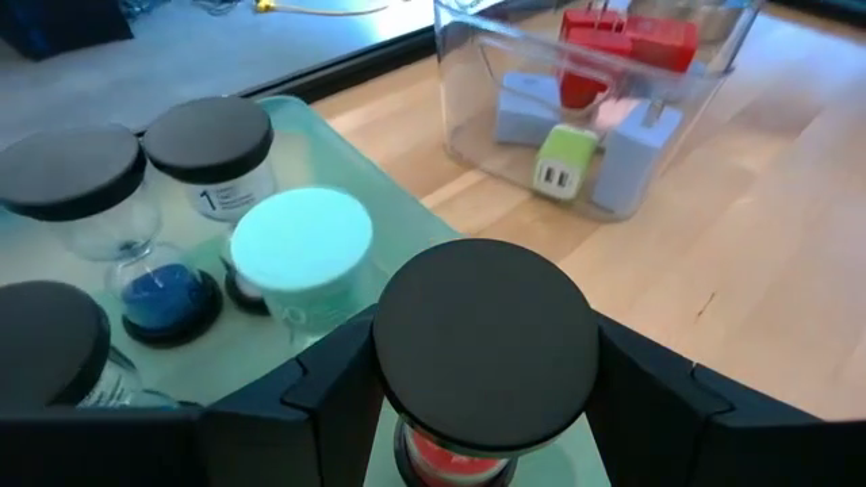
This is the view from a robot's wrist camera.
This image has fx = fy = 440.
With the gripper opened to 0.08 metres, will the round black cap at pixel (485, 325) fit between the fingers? yes
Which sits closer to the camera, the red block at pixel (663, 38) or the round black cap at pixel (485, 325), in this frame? the round black cap
